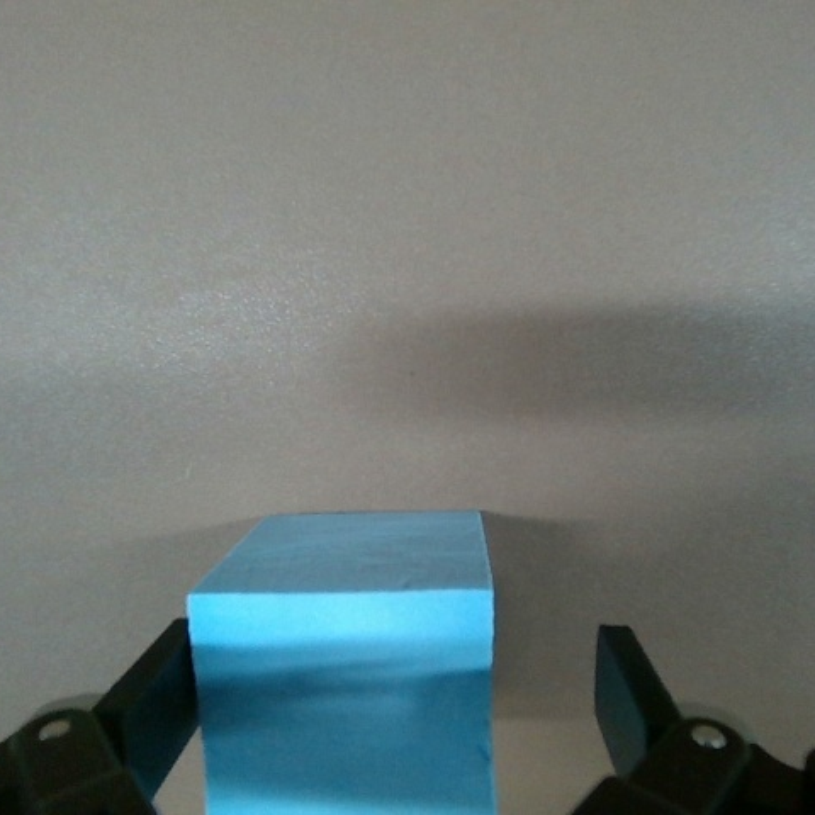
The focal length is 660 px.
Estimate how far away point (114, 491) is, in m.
0.179
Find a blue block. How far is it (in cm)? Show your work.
Pixel: (343, 627)
Edges: (196, 667), (492, 662)
Size in pixels = √((492 − 196)² + (667 − 662)²) = 296 px
Real size ≈ 5.6 cm
Distance from the camera = focal length × real size ÷ size in pixels = 660 × 5.6 ÷ 296 = 12.5 cm
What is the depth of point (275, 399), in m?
0.177
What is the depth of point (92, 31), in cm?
16.8
